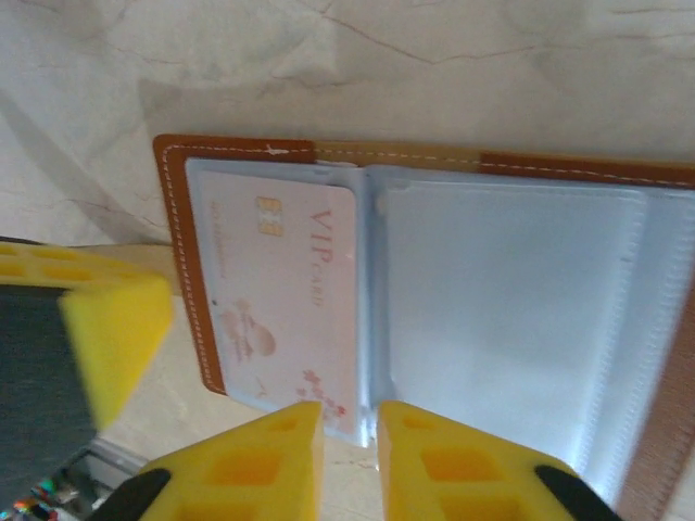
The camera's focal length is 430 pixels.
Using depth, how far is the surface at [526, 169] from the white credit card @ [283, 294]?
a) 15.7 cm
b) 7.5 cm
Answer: b)
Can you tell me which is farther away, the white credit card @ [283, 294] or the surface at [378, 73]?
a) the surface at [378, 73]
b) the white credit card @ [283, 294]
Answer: b)
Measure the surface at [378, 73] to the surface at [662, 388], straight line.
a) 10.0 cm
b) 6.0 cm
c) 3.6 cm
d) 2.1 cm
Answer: a)
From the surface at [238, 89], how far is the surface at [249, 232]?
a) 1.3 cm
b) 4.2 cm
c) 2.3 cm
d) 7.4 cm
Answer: b)
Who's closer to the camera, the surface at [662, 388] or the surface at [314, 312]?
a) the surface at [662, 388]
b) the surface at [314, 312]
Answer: a)
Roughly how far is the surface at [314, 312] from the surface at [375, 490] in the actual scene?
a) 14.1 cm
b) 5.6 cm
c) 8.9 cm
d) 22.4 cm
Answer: c)
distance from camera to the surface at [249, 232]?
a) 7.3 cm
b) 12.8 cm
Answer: b)
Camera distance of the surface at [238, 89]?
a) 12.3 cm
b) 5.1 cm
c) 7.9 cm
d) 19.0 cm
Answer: a)
